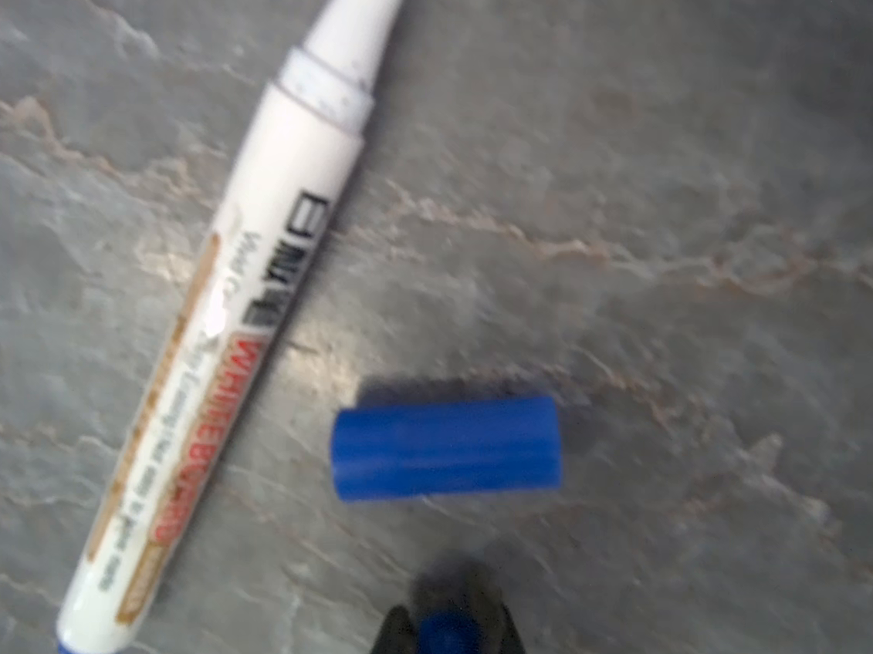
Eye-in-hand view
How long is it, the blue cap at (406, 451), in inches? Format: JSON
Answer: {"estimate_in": 1.3}
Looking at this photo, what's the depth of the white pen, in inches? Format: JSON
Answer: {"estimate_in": 2.6}
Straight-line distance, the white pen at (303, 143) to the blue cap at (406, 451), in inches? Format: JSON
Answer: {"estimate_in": 1.7}
